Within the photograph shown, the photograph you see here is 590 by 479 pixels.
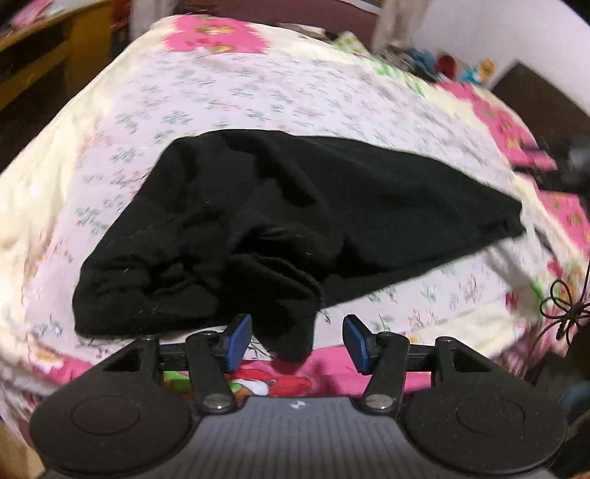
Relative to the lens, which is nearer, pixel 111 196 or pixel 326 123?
pixel 111 196

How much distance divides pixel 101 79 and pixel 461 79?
2141mm

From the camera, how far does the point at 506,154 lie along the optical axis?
2.885 feet

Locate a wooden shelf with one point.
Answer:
(41, 55)

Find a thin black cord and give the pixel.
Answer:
(564, 306)

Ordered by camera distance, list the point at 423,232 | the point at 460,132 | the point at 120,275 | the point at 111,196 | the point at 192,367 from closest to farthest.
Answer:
the point at 192,367 → the point at 120,275 → the point at 111,196 → the point at 423,232 → the point at 460,132

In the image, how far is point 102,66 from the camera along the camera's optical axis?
76.6cm

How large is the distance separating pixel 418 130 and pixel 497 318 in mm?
498

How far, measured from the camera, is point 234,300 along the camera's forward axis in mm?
180

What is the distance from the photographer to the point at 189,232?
18.4 cm

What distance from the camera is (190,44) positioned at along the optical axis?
1.878 feet

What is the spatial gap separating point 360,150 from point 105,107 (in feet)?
1.30

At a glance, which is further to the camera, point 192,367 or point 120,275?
point 120,275

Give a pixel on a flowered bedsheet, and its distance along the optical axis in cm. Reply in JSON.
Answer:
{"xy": [229, 92], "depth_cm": 41.3}

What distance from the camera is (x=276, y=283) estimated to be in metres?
0.16

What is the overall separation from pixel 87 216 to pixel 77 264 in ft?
0.19

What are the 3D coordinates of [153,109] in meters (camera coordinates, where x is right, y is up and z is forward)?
(-0.216, 0.221, 0.337)

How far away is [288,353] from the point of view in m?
0.17

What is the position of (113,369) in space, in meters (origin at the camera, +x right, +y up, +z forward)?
(-0.060, -0.038, 0.070)

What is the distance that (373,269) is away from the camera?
0.27m
